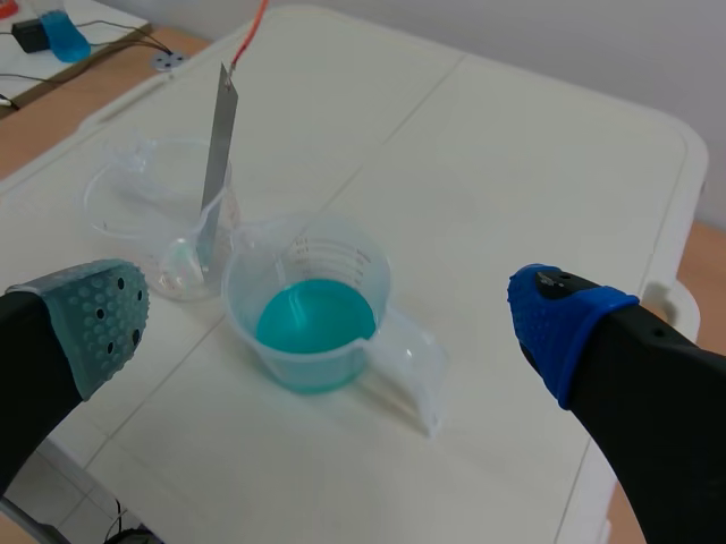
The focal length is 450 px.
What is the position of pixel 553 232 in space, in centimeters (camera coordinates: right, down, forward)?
(15.6, -3.1, 37.8)

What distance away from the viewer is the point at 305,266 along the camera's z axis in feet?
0.973

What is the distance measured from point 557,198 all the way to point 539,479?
24.1cm

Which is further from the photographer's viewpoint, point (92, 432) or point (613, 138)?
point (613, 138)

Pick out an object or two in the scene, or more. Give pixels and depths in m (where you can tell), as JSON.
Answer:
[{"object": "blue beaker", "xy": [312, 307]}, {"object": "plate", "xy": [217, 153], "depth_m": 0.265}]

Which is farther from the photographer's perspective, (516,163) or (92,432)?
(516,163)

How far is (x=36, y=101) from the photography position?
819mm

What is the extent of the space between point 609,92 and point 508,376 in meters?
0.492

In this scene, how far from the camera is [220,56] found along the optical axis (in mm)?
521

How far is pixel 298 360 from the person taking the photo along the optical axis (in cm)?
22.0

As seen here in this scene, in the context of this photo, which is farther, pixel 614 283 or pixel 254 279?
pixel 614 283

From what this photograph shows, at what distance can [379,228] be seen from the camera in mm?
380

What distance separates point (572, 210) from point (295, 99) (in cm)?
30.5

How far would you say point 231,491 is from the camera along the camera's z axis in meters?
0.264

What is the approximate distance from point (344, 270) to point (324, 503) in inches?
5.61

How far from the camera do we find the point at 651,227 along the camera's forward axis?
0.381 meters

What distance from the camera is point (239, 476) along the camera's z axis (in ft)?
0.881

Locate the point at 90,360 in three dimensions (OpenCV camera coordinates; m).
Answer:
(-0.058, 0.019, 0.091)
